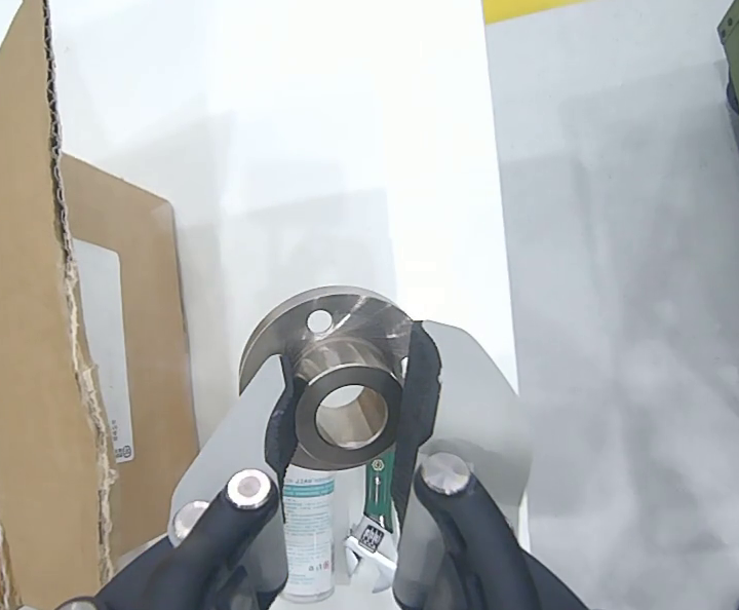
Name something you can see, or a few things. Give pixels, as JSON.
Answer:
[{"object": "steel flanged ring", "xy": [319, 331]}]

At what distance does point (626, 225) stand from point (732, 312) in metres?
0.22

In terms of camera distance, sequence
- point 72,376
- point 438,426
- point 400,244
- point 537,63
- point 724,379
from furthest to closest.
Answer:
point 537,63
point 724,379
point 400,244
point 72,376
point 438,426

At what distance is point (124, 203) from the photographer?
12.54 inches

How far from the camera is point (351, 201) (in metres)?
0.34

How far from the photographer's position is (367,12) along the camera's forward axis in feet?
1.13

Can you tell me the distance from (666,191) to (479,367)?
888 mm

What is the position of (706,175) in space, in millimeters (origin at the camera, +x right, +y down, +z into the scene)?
(548, -213, 826)

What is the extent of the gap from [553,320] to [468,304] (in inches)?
23.95

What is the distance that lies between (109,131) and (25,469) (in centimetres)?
30.6

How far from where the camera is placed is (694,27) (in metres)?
0.86

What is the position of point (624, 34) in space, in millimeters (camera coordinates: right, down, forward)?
(435, -464, 888)

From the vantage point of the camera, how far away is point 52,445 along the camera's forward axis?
15.6cm

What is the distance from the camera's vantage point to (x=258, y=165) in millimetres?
357

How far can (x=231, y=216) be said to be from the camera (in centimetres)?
36.0

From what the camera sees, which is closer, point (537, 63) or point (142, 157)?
point (142, 157)

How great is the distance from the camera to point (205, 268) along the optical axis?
36.3 centimetres

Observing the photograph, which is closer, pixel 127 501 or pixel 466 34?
pixel 127 501
